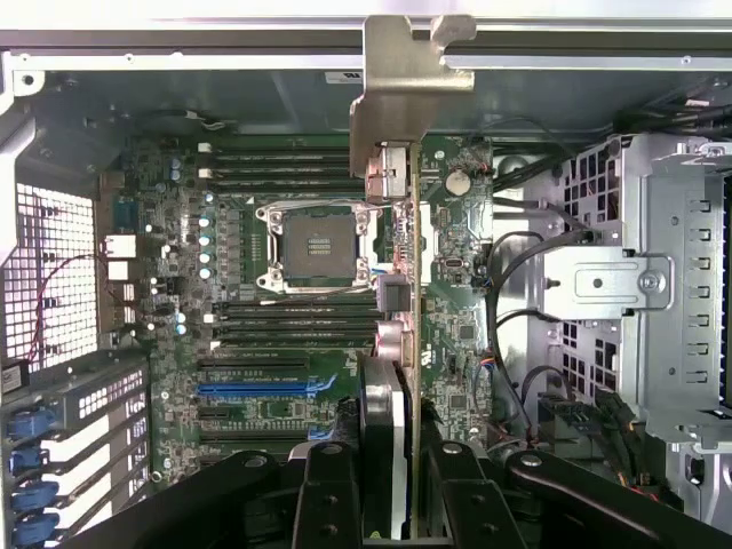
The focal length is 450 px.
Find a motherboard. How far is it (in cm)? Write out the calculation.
Location: (260, 248)
Edges: (112, 315), (483, 290)
Apparent span = √((483 - 112)² + (315 - 290)²) = 372 px
True span ≈ 29.5 cm
Distance = focal length × true span / apparent span = 450 × 29.5 / 372 = 35.7 cm
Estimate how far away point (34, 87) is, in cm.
21.6
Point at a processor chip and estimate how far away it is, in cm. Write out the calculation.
Location: (318, 245)
Edges: (284, 247), (356, 247)
Apparent span = 356 - 284 = 72 px
True span ≈ 5.8 cm
Distance = focal length × true span / apparent span = 450 × 5.8 / 72 = 36.2 cm
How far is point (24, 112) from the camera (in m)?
0.224
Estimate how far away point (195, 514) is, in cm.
8.2
